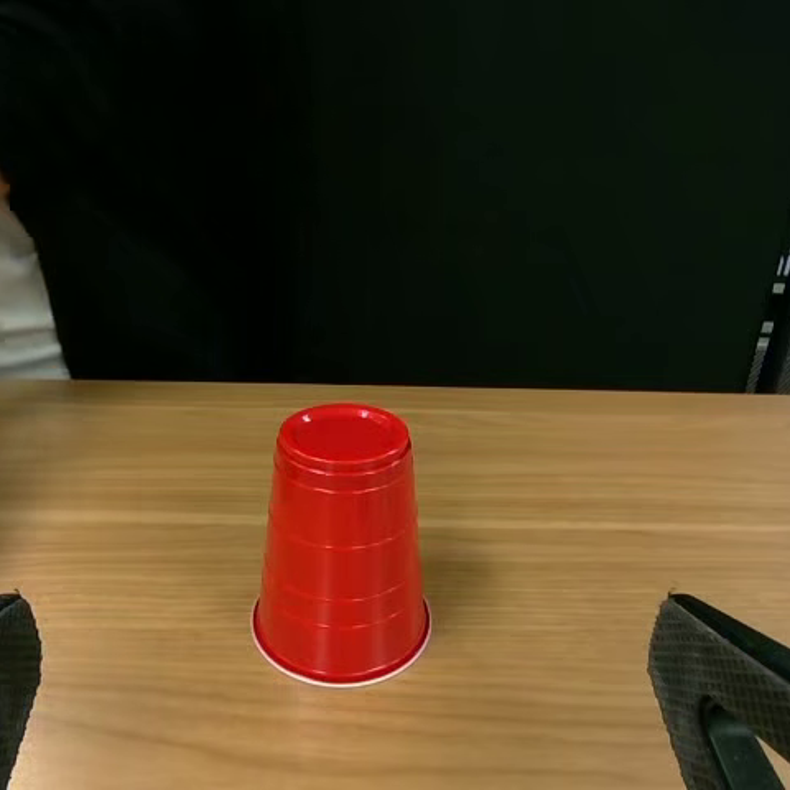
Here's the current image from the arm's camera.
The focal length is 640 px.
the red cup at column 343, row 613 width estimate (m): 0.07
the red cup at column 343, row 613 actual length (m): 0.13
